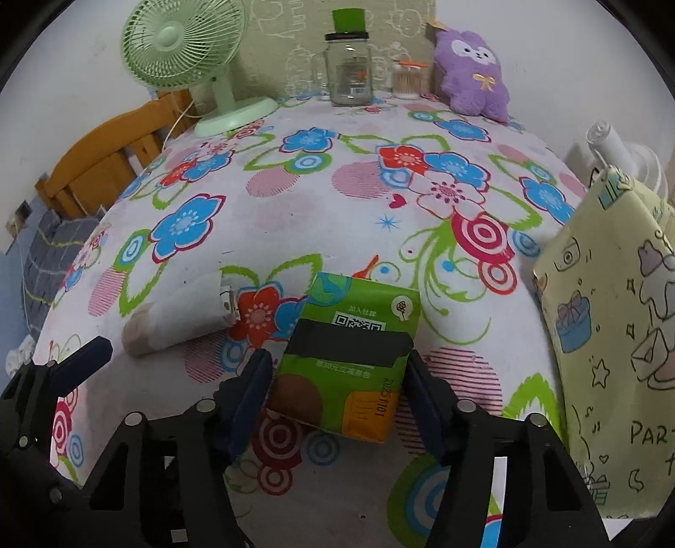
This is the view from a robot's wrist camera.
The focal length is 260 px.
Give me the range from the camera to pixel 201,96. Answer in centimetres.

43.6 centimetres

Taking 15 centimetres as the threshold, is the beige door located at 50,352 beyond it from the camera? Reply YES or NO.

I can't find the beige door in this picture.

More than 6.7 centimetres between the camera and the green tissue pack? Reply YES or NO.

YES

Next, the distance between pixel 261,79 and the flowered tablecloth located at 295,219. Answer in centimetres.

49.0 centimetres

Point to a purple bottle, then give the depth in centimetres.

There isn't a purple bottle in this view.

